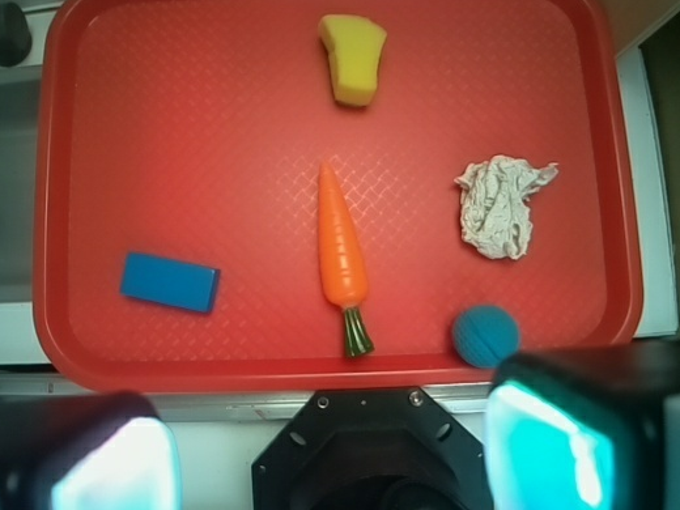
Can you tell how far point <640, 258> is from the camera? Reply in plain English. -> That's 28.2 cm.
Measure the straight-line distance from point <522, 322> to point <525, 272>. Reply in plain English. -> They're about 3.3 cm apart.
From this vantage point, how far off is point <522, 322>? Reply in plain English. -> Its depth is about 28.3 cm.
Point <62, 72> is how far from the camera? Reply in plain English. -> It's about 28.8 cm away.
How much distance separates the camera from point <470, 41>? Reply in plain English. -> 31.0 cm from the camera.
camera to point <525, 272> distance pls
Reply in plain English. -> 28.8 cm.
how far point <640, 258> from point <455, 208>
Reply in plain English. -> Roughly 12.9 cm.
